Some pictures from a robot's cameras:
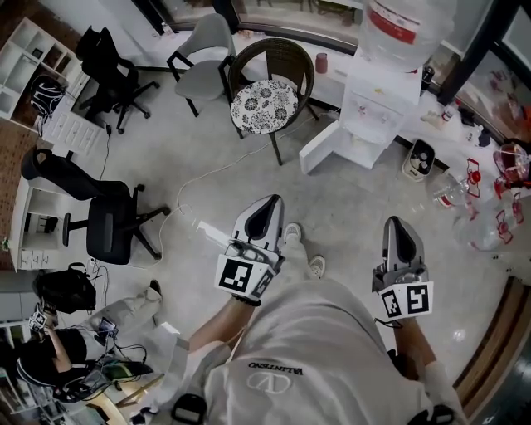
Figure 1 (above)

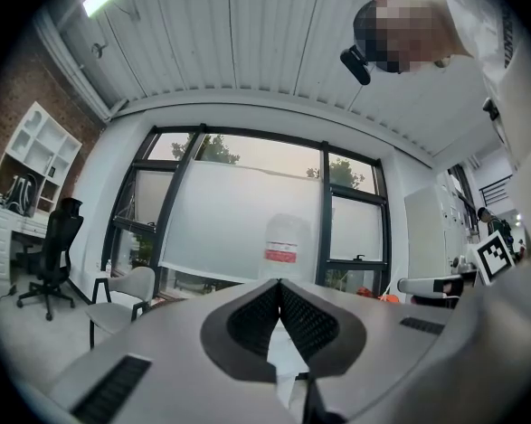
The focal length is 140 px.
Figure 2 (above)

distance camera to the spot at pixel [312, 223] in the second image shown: 1.35 m
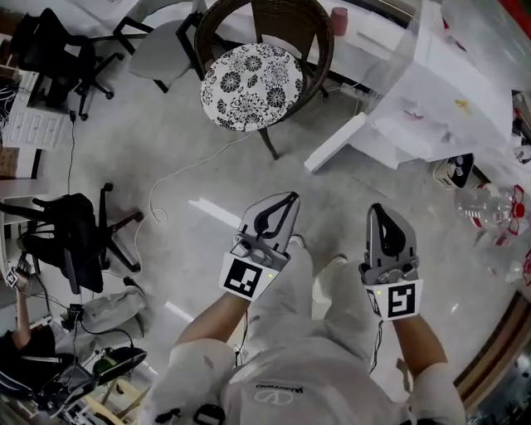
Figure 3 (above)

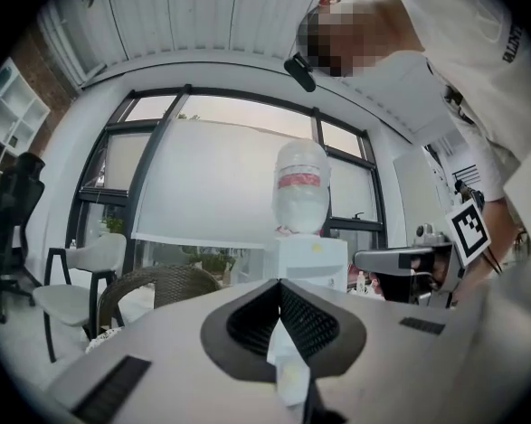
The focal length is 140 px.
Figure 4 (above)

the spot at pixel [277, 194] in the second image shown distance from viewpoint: 1.43 m
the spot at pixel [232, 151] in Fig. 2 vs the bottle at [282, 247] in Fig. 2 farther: the spot at pixel [232, 151] in Fig. 2
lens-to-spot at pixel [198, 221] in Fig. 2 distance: 1.32 m
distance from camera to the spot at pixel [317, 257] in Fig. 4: 0.44 m
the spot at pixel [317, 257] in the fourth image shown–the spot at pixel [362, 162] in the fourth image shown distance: 1.63 m
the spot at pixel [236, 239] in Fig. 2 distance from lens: 1.29 m
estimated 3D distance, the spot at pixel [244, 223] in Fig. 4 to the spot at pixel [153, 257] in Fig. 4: 0.86 m
